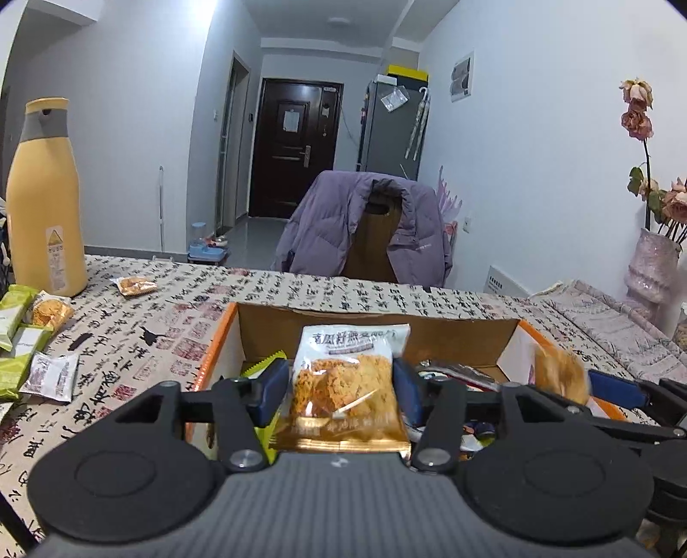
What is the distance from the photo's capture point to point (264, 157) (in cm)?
424.6

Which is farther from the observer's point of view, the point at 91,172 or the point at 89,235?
the point at 89,235

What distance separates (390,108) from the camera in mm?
2593

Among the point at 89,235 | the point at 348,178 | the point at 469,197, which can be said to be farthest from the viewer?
the point at 89,235

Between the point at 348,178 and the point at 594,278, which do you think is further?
the point at 348,178

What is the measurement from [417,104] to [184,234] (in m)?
2.383

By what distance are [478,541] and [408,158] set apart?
3.072m

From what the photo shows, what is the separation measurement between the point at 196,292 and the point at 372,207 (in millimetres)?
785

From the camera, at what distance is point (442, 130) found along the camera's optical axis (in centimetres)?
224.8

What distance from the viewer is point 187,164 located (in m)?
2.233

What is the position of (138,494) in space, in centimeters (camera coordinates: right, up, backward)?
(-3.7, -3.8, -4.0)

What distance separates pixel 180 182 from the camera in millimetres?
2284

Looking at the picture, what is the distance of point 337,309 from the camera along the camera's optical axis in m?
0.471

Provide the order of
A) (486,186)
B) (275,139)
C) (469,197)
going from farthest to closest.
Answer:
(275,139)
(469,197)
(486,186)

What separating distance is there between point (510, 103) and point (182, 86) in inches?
92.15

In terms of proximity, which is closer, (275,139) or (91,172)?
(91,172)

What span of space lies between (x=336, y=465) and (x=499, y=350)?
359 millimetres

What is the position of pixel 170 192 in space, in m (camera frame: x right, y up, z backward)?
(-1.401, 0.776, -2.298)

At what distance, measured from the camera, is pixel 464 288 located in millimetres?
1759

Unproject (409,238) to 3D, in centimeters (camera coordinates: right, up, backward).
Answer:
(23.3, 16.6, -107.5)

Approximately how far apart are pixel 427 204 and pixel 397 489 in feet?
3.722

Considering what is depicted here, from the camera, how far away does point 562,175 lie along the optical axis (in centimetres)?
94.7

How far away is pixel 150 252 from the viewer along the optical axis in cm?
244.4
